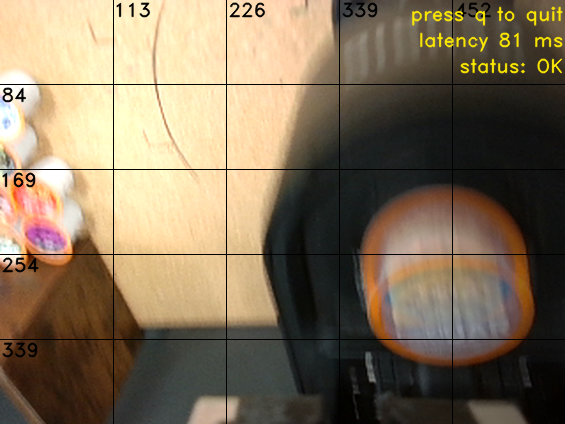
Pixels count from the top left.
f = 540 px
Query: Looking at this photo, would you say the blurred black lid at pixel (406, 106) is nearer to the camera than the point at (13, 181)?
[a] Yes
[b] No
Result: a
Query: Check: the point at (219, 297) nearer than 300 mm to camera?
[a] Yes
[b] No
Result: b
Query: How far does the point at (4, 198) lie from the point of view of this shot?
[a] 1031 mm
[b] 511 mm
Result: b
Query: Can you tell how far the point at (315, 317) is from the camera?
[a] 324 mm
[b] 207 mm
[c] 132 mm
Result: b
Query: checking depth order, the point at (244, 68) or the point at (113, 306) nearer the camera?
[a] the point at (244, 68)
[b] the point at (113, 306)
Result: a
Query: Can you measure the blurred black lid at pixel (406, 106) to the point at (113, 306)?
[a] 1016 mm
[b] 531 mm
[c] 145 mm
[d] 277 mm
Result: b
